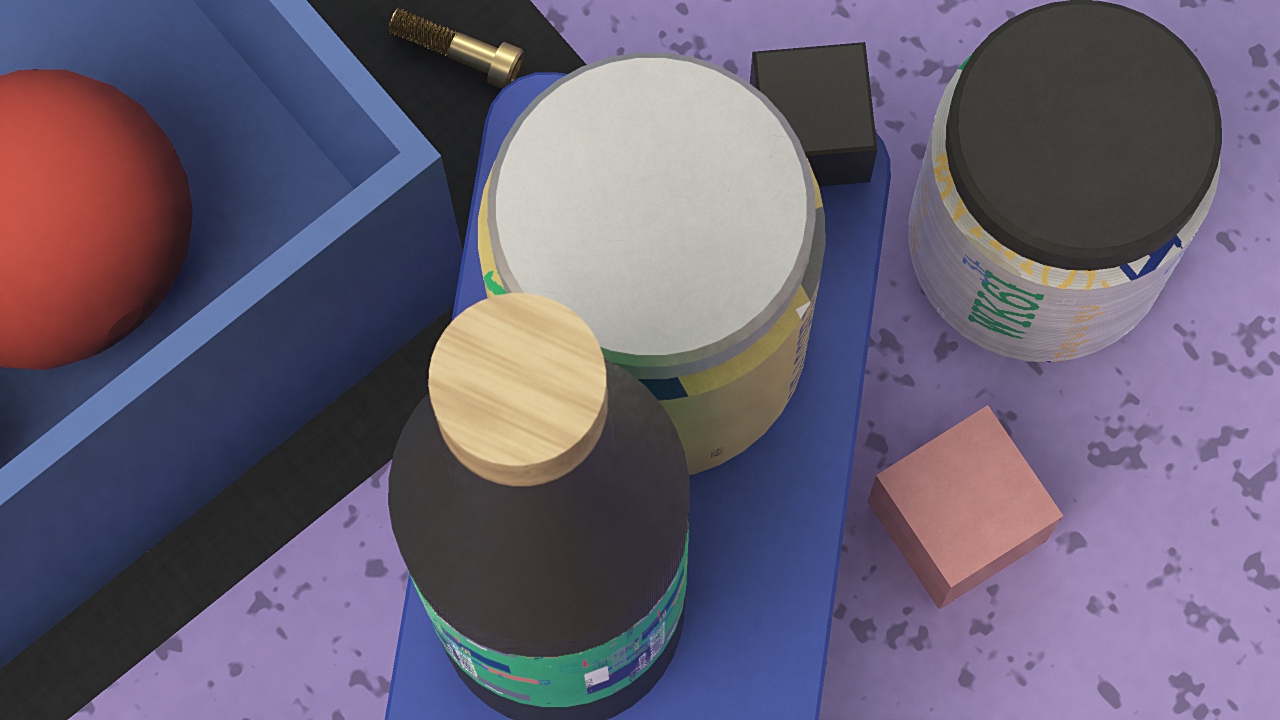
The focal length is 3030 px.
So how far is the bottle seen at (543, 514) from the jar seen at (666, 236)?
Approx. 113 mm
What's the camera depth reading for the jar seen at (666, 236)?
Approx. 645 mm
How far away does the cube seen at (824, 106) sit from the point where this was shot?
Approx. 737 mm
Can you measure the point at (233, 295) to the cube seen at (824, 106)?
Approx. 150 mm
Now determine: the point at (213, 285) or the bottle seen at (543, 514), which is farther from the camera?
The point at (213, 285)
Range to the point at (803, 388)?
Approx. 749 mm
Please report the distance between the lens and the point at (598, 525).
Approx. 567 mm
